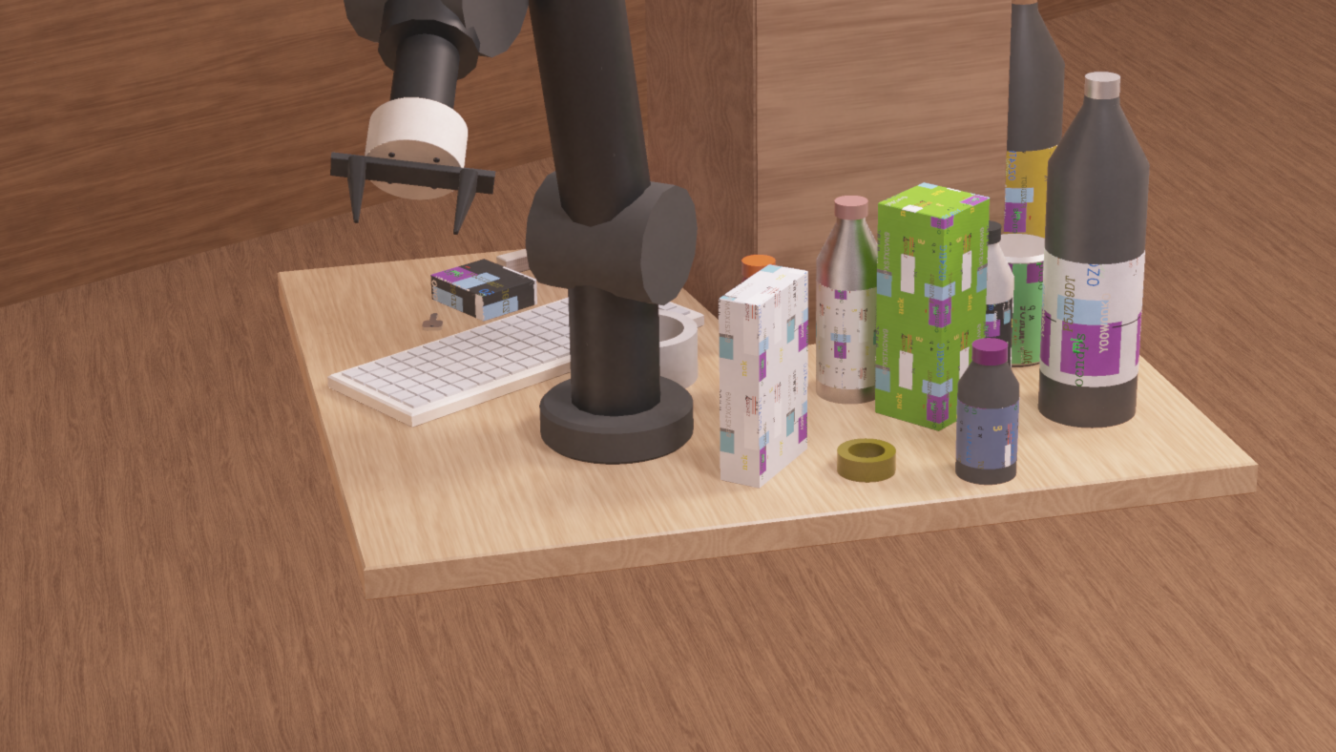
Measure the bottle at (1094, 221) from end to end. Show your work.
Physical span ~ 31.9 cm
Opposite edges: (1084, 427), (1103, 71)
Span in the image = sqrt((1103 - 1084)**2 + (427 - 71)**2) = 357 px
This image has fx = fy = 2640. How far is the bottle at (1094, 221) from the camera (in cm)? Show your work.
Distance from the camera = focal length * physical span / span in the image = 2640 * 31.9 / 357 = 235.9 cm
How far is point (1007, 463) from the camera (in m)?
2.241
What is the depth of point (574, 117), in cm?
217.6
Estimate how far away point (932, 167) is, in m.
2.525
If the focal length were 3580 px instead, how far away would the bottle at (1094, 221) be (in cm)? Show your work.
Distance from the camera = focal length * physical span / span in the image = 3580 * 31.9 / 357 = 319.9 cm
